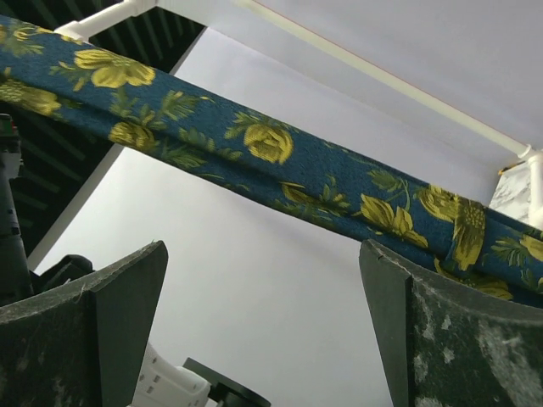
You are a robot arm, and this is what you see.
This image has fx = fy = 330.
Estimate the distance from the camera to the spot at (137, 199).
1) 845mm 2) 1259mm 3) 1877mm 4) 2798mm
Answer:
1) 845mm
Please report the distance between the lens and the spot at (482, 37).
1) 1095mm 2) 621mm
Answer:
2) 621mm
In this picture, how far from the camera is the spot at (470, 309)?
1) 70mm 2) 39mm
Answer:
1) 70mm
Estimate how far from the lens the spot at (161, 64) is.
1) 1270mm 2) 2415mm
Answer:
2) 2415mm
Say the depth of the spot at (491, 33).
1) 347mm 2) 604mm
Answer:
2) 604mm
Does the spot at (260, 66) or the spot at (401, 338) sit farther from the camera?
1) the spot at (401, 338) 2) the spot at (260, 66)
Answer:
2) the spot at (260, 66)
